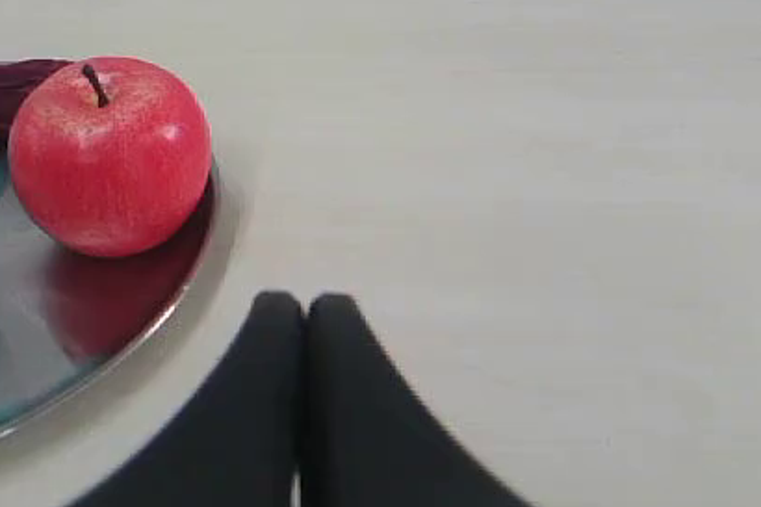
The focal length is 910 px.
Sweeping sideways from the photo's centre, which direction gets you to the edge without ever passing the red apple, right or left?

right

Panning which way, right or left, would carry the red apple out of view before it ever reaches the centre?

right

